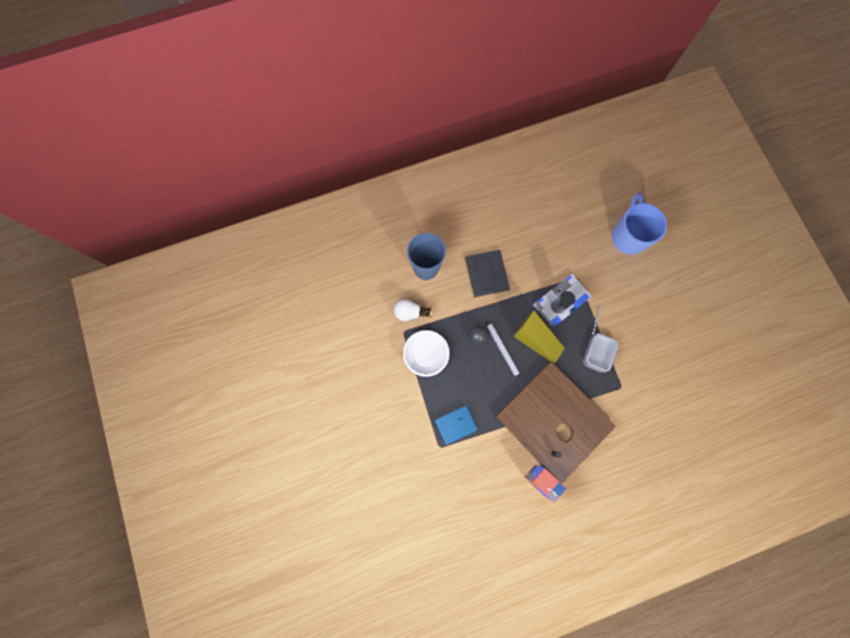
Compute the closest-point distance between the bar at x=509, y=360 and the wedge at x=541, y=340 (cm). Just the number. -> 3.1
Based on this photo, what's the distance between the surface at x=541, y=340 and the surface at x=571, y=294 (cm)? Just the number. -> 10.9
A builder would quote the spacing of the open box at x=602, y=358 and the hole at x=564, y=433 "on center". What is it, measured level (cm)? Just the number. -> 18.4
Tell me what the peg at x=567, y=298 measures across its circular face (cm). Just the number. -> 3.1
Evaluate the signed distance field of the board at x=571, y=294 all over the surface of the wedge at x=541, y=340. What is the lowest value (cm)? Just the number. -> 2.4
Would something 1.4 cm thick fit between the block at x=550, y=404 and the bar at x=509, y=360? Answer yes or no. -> yes
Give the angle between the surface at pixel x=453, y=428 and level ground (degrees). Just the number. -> 0
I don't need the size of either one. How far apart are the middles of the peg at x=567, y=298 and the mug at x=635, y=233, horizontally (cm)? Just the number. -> 23.6
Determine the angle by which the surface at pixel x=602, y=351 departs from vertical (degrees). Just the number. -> 89
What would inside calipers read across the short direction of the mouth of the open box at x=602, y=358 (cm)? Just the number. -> 4.4
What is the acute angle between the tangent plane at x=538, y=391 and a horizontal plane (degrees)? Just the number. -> 0
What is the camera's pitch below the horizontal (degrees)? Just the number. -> 78
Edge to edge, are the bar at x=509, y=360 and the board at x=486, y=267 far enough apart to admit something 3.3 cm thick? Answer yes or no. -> yes
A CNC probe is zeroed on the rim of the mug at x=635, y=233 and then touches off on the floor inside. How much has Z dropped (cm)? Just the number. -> 7.5
